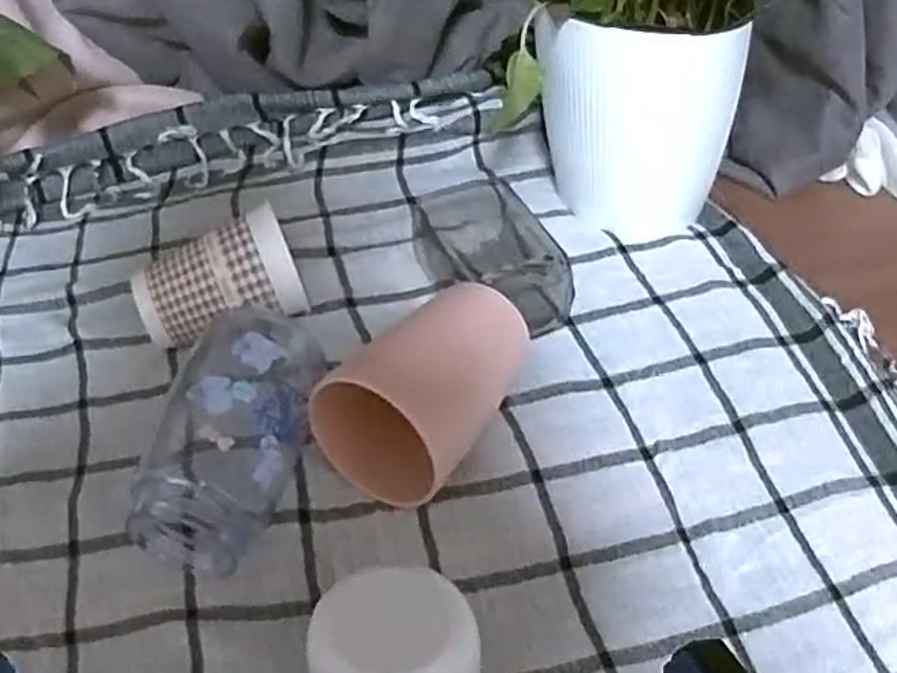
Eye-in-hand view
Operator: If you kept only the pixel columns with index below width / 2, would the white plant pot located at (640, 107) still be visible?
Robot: no
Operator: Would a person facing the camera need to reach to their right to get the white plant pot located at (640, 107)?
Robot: no
